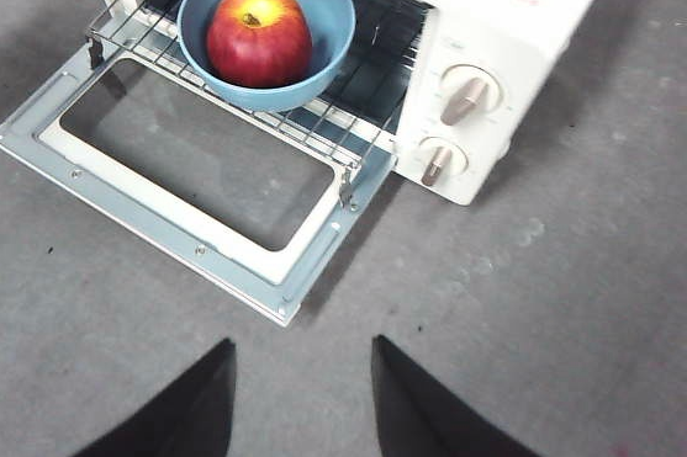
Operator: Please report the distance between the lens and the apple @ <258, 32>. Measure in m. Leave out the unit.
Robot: 0.360
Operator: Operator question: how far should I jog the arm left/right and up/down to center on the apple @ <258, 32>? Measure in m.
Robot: left: 0.029, up: 0.056
